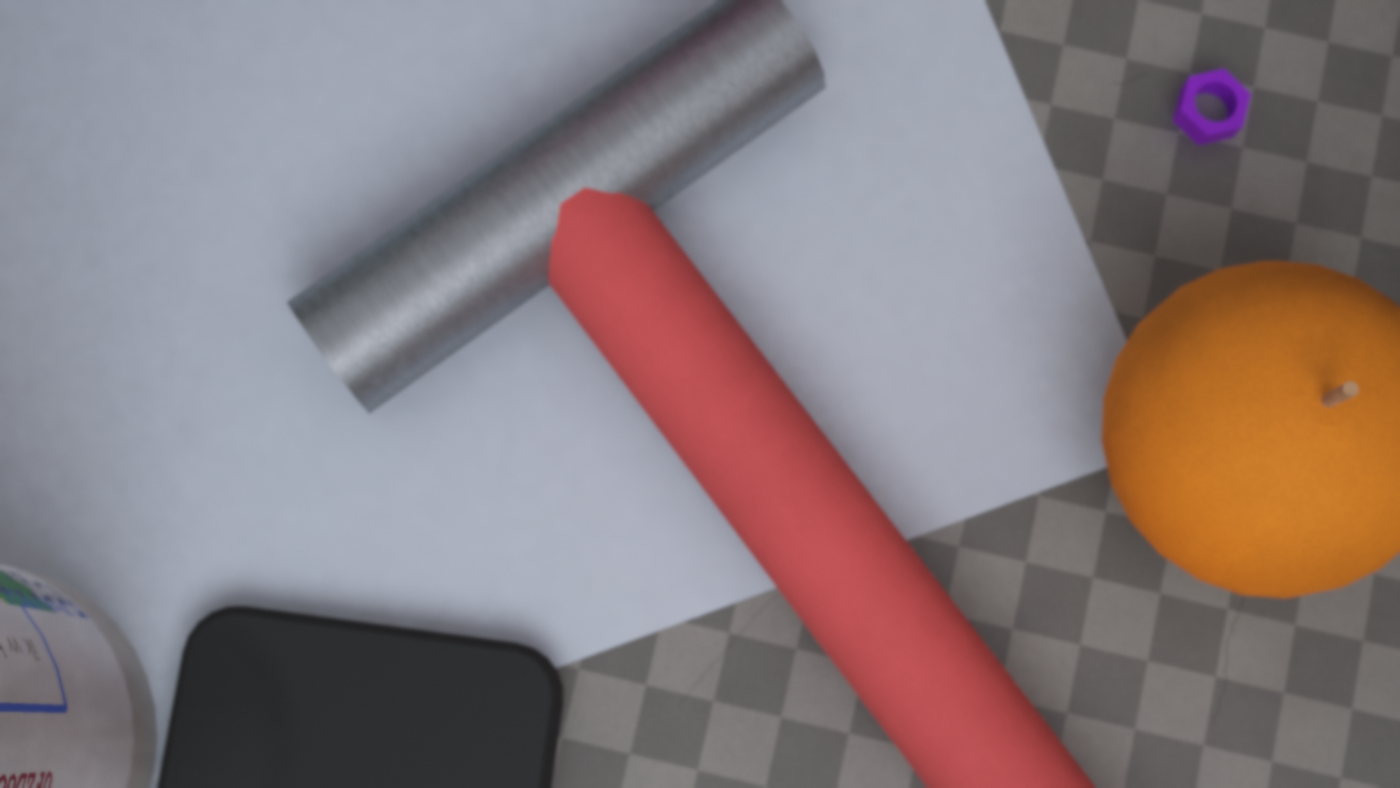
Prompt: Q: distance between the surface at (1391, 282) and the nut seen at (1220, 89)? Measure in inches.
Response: 2 inches.

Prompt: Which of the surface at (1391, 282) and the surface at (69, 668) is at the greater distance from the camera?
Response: The surface at (1391, 282).

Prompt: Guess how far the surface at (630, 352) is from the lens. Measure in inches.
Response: 13 inches.

